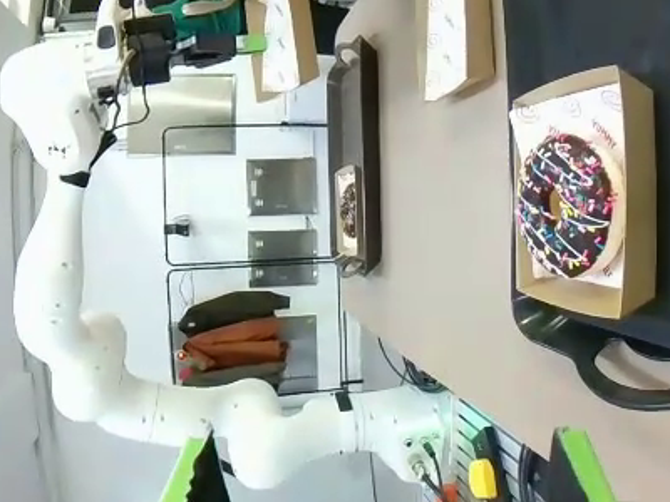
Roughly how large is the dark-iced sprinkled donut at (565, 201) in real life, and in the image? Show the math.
Real size ≈ 9.1 cm
Edges: (564, 134), (569, 276)
Size in the image = √((569 − 564)² + (276 − 134)²) = 142 px
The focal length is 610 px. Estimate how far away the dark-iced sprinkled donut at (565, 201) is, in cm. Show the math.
Distance = focal length × real size / size in the image = 610 × 9.1 / 142 = 39.1 cm
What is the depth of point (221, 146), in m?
4.349
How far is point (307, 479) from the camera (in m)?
4.621
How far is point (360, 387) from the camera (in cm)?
459.5
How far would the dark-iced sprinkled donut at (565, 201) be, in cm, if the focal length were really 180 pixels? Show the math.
Distance = focal length × real size / size in the image = 180 × 9.1 / 142 = 11.5 cm
